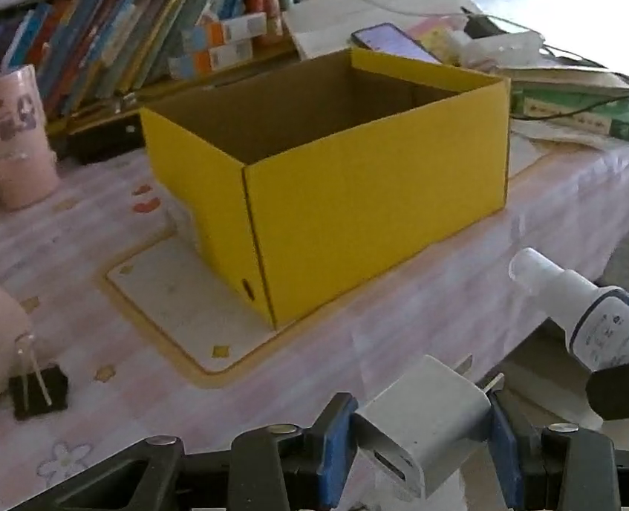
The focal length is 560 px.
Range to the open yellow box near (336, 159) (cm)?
Roughly 35.1 cm
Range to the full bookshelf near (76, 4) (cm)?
Roughly 78.3 cm
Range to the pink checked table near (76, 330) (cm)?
Roughly 41.4 cm
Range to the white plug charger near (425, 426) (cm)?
Roughly 13.1 cm
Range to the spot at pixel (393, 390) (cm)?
Roughly 14.2 cm
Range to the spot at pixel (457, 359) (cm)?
Roughly 49.2 cm
